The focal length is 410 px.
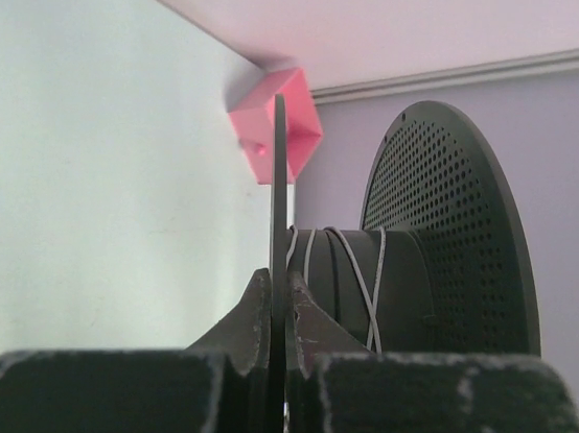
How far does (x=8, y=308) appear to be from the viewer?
1.277ft

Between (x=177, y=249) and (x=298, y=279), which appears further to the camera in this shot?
(x=177, y=249)

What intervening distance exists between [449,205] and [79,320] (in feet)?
1.45

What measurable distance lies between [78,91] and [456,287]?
0.46 m

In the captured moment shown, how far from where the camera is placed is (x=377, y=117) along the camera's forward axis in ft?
2.93

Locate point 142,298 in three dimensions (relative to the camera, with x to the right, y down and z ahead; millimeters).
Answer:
(-195, 110, 533)

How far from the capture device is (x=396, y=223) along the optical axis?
19.7cm

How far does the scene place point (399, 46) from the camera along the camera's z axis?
2.342 ft

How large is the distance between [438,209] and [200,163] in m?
0.52

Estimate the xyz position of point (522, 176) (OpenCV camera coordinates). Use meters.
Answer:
(0.425, -0.072, 0.750)

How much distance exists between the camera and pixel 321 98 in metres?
0.94

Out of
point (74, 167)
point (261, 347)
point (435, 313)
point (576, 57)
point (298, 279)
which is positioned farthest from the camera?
point (576, 57)

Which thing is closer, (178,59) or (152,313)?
(152,313)

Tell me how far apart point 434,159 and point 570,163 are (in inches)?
27.79

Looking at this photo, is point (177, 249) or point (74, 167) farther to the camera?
point (177, 249)

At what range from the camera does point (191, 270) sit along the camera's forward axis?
0.61 meters

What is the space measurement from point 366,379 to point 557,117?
2.821ft

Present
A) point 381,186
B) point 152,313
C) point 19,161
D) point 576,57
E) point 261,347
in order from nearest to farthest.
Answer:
point 261,347, point 381,186, point 19,161, point 152,313, point 576,57

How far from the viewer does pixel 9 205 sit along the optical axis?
39.2 cm

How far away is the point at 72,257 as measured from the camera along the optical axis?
44.8 cm

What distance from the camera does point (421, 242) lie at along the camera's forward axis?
173 mm

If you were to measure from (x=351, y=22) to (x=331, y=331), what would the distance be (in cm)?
64.0

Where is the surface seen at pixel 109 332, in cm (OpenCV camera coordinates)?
(-22.0, 14.2, 48.8)
